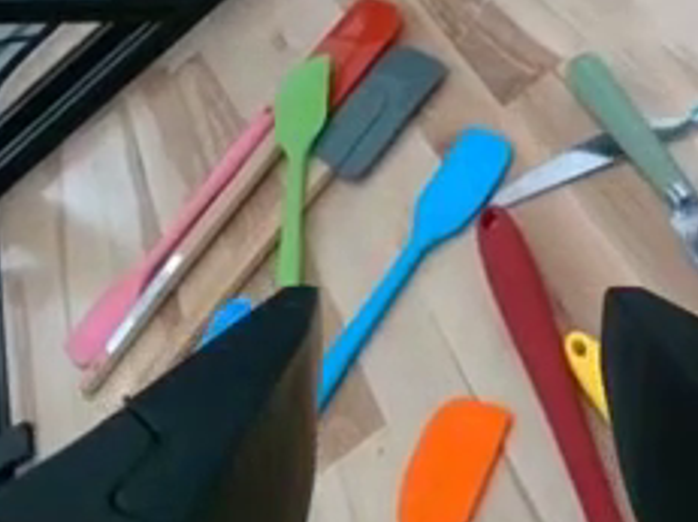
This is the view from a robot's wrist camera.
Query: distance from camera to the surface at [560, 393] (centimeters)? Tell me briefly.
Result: The surface at [560, 393] has a depth from the camera of 40.0cm.
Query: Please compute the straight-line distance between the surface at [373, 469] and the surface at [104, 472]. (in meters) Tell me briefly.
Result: The surface at [373, 469] and the surface at [104, 472] are 0.396m apart.
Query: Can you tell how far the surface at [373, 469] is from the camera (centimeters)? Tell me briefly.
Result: The surface at [373, 469] lies at roughly 45.4cm from the camera.
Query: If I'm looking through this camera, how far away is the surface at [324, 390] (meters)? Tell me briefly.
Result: From where the picture was taken, the surface at [324, 390] is about 0.484m away.
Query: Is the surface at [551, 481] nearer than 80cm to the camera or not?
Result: Yes.
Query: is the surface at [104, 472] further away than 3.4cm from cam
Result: Yes.
